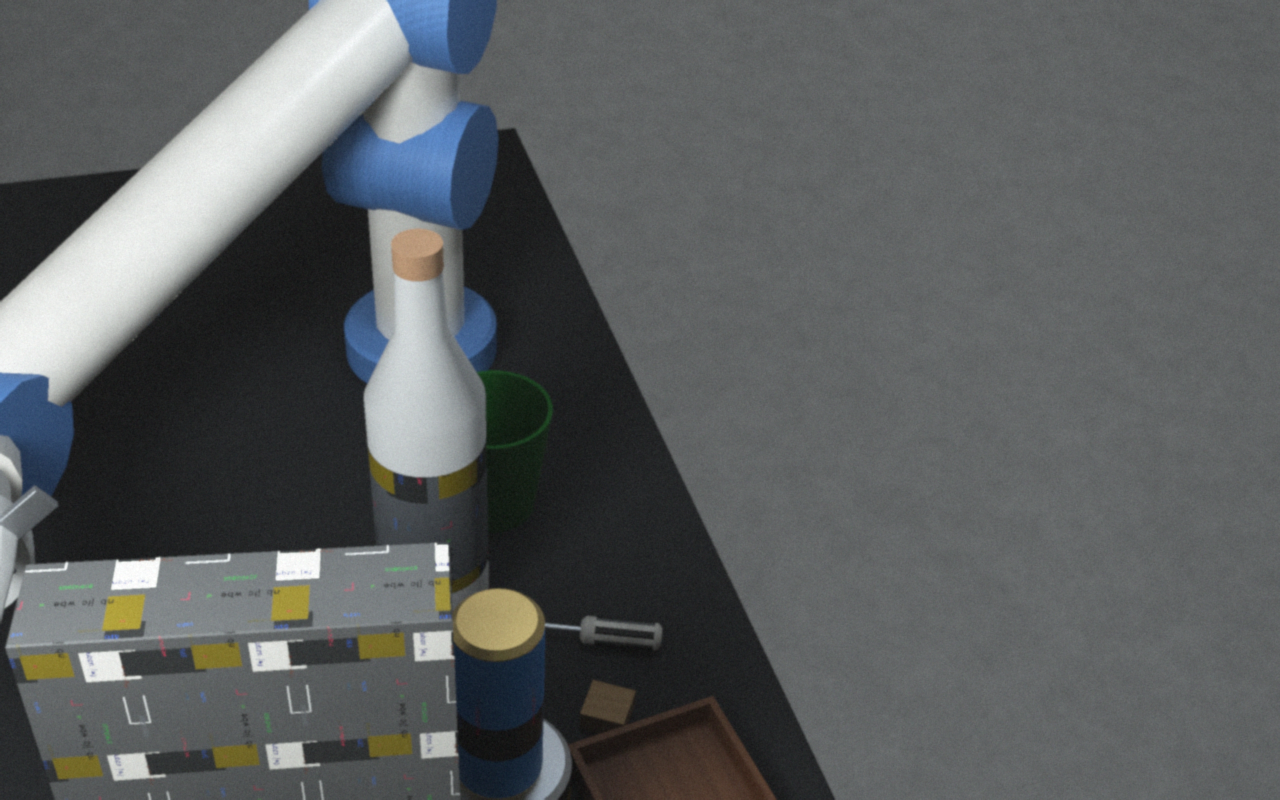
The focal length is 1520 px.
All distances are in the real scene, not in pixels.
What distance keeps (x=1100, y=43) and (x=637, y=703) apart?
297.8 cm

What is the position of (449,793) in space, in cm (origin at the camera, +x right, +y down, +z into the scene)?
(-9.7, 20.0, 77.1)

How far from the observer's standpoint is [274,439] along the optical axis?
1.195 metres

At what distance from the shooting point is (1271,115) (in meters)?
3.352

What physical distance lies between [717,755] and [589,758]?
0.272 ft

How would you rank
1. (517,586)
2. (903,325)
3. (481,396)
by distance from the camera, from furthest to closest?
(903,325)
(517,586)
(481,396)

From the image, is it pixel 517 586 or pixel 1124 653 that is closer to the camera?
pixel 517 586

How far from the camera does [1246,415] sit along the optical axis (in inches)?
99.99

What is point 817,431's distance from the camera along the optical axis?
245.1cm

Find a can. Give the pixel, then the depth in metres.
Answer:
[499, 692], 0.840 metres

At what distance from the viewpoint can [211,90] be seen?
319.4cm

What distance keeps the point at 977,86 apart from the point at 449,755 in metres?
2.902

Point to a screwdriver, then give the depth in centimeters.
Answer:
[617, 632], 103.6 centimeters

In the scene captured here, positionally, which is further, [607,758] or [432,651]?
[607,758]

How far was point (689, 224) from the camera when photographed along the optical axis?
2.896 meters

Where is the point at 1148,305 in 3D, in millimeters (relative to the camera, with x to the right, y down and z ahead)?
(928, -172, 2770)

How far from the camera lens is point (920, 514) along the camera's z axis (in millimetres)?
2315

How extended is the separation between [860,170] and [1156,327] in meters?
0.688

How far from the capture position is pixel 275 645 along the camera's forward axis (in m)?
0.684
